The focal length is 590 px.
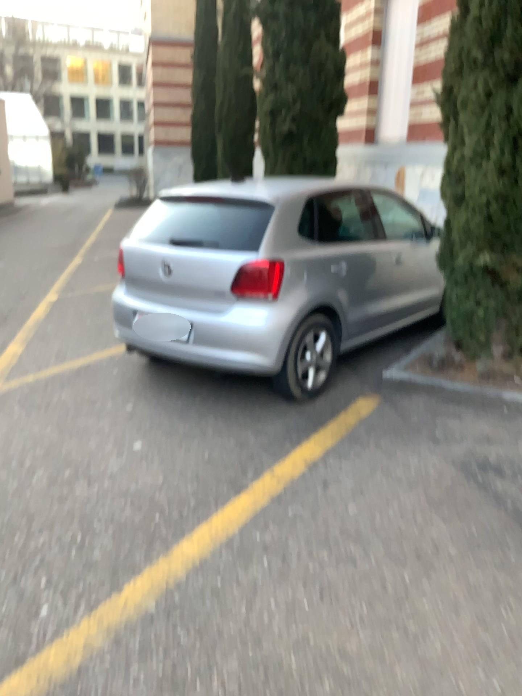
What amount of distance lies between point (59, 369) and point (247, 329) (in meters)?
1.73

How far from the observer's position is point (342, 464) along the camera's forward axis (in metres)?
3.09

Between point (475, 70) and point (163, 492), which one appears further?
point (475, 70)

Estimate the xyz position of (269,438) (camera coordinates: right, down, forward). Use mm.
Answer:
(54, 565, 3395)

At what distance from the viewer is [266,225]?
11.9 ft

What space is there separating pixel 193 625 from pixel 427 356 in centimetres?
293

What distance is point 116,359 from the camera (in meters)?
4.64

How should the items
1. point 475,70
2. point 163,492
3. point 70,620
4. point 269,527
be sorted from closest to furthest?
point 70,620 → point 269,527 → point 163,492 → point 475,70

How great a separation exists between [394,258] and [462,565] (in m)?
2.75

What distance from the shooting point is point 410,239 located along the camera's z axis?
4.93 m

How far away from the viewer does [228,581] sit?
7.32ft

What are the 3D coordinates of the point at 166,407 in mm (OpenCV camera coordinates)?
(-613, 440, 3816)

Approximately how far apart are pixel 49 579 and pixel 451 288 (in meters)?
3.32

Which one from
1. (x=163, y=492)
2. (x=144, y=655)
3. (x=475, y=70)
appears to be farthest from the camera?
(x=475, y=70)

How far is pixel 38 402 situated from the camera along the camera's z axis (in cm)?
389

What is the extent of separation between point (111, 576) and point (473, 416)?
2422 millimetres

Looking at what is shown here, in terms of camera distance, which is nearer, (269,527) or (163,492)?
(269,527)

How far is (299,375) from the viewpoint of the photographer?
3766 mm

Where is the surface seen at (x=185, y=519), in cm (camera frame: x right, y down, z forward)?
(-34, 80, 263)

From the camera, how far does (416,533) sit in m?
2.52

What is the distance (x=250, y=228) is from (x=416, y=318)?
187 cm

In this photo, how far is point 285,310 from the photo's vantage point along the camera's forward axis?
11.8ft
